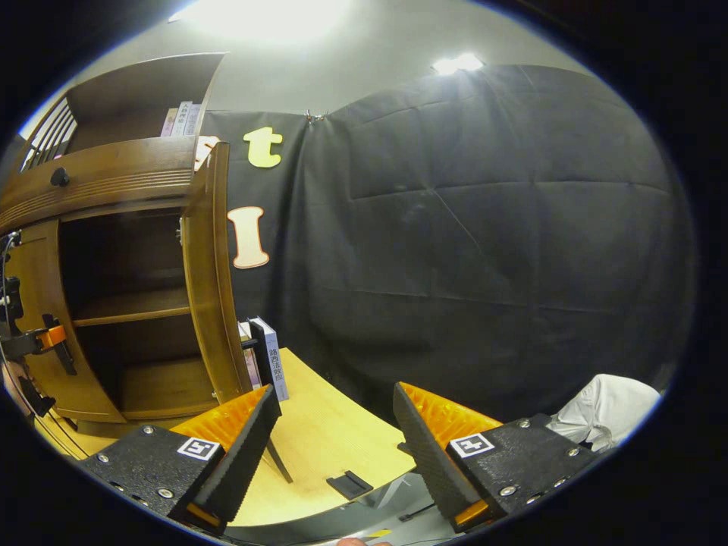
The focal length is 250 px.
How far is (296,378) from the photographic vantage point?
0.69 metres

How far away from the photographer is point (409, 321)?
683 mm

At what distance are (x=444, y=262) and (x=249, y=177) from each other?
90.8 cm

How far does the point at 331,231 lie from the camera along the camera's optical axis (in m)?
0.92

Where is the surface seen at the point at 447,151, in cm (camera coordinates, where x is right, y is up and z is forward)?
(24.5, 38.7, 57.7)

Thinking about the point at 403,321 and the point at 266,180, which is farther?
the point at 266,180

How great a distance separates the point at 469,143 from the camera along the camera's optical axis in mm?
530

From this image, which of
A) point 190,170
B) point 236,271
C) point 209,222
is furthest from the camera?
point 236,271

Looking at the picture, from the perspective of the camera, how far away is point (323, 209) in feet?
3.09

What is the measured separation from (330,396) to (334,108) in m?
1.54

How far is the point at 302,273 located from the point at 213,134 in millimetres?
882

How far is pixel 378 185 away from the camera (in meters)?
0.76

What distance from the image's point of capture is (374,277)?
776mm

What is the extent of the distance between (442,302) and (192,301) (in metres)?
0.57

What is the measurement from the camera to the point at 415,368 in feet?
2.18

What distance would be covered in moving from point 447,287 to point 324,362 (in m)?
0.68

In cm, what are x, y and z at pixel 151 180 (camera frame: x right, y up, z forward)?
(-35.2, 18.5, 26.1)

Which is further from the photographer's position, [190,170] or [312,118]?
[312,118]

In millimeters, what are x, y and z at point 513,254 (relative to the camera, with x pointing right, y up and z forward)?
(349, 50, 483)

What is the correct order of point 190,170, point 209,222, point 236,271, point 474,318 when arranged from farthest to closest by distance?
1. point 236,271
2. point 474,318
3. point 190,170
4. point 209,222

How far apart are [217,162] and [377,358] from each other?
787mm

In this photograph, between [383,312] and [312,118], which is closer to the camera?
[383,312]

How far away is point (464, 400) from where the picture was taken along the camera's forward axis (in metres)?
0.55
